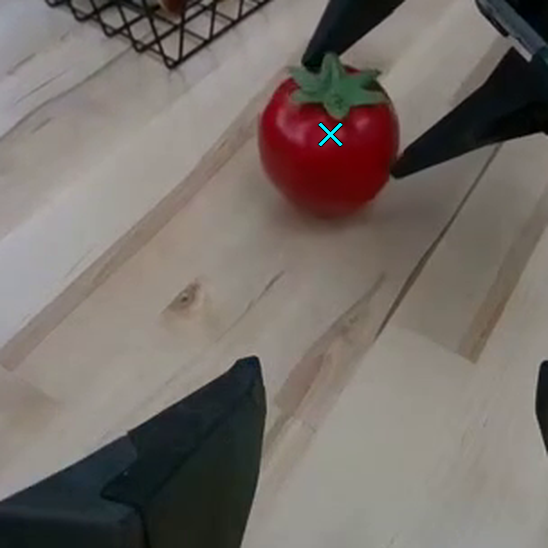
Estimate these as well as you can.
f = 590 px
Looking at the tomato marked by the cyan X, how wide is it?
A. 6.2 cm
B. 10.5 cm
A.
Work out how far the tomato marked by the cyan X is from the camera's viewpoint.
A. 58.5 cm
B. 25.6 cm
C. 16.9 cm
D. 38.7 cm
B.
